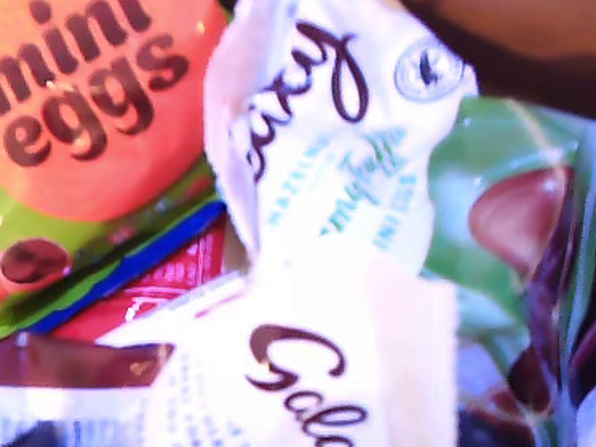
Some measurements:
**Where along the depth axis is the pale green bag at column 520, row 243, counting from the camera? Reply in plain English.**
Seen from the camera, the pale green bag at column 520, row 243 lies at a depth of 12.9 cm.

**Along the optical axis, what's the offset from the point at column 430, row 291 to the point at column 168, row 286? Reply in plain English.**
From the camera, the point at column 168, row 286 is more distant than the point at column 430, row 291 by 7.1 cm.

**Length of the straight line joining the point at column 430, row 291 and the pale green bag at column 520, row 243? Reply in plain English.**
The actual distance between the point at column 430, row 291 and the pale green bag at column 520, row 243 is close to 3.5 cm.

**Checking: how far is the point at column 476, row 110 from the point at column 168, row 286? Reply in plain English.**
Taking depth into account, the point at column 476, row 110 and the point at column 168, row 286 are 8.0 cm apart.

**From the camera's point of view, which is nearer: the point at column 238, row 318 or the point at column 536, row 225? Reply in plain English.**
Checking the point at column 238, row 318 against the point at column 536, row 225, the one with less depth is the point at column 238, row 318.

**The point at column 245, row 316 to the point at column 313, row 171, how far? Reply in plain English.**
As the crow flies, the point at column 245, row 316 to the point at column 313, row 171 is 3.7 cm.

**Is the camera more than 30 cm away from the point at column 313, row 171? (yes/no)**
no

**How far do you reckon the point at column 238, row 318 is from the point at column 536, row 225? Reply in plain English.**
distance from the point at column 238, row 318 to the point at column 536, row 225 is roughly 5.7 cm

